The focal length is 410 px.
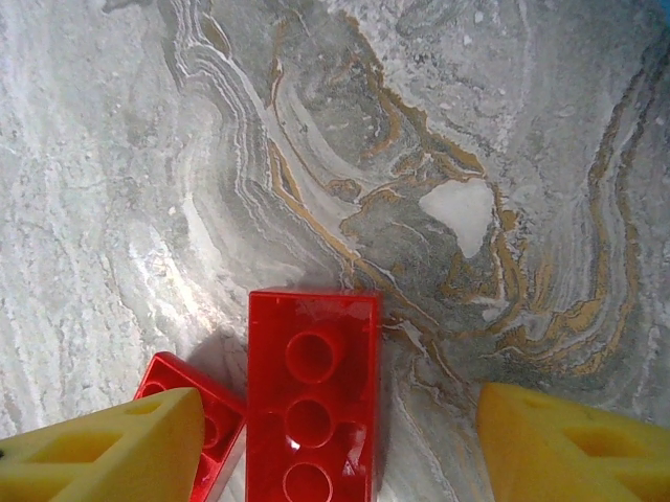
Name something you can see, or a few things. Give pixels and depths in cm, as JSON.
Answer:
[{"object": "counter", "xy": [440, 126], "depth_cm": 11.5}]

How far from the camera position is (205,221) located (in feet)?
0.424

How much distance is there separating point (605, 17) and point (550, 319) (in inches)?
3.18

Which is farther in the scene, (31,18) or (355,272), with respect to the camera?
(31,18)

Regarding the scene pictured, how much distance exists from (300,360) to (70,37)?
13.6 centimetres

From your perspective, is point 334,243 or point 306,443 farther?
point 334,243

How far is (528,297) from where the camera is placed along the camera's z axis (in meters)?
0.110

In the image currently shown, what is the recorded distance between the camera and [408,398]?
116mm

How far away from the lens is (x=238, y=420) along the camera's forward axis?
108 millimetres

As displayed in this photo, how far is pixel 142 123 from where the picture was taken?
0.134 m

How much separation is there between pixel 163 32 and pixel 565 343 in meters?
0.154

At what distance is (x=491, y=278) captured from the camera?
0.112 metres

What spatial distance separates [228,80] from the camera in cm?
12.8

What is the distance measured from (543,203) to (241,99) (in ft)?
0.307

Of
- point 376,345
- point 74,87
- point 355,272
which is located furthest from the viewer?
point 74,87

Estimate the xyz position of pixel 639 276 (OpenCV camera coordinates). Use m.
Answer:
(0.078, 0.006, 0.104)

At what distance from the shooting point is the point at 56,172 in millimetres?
141

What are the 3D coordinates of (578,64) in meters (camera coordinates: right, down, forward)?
(0.064, -0.050, 0.107)
